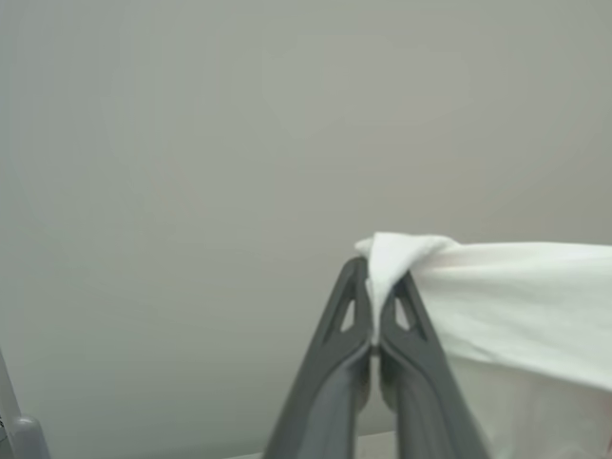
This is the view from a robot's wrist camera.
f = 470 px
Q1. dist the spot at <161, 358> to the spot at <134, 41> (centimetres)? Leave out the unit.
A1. 42.3

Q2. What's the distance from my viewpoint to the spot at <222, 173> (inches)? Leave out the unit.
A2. 23.0

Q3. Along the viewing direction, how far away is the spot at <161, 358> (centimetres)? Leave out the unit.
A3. 68.8

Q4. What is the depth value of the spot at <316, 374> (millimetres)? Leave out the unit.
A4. 74

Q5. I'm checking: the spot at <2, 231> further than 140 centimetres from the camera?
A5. no

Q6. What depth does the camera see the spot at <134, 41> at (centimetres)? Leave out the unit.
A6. 52.1

